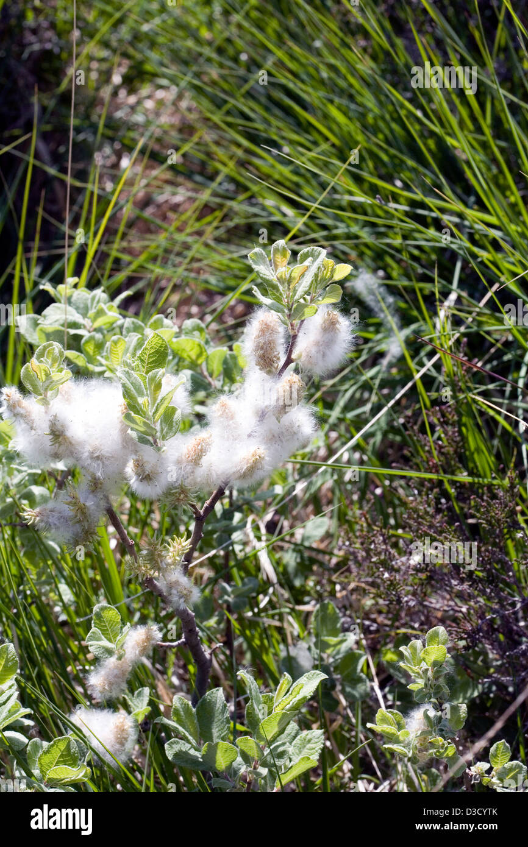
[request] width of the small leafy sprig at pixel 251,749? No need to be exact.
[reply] 6cm
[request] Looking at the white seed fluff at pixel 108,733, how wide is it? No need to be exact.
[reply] 2cm
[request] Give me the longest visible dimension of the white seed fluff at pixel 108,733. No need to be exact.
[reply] 3cm
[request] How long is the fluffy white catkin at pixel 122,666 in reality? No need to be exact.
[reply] 4cm
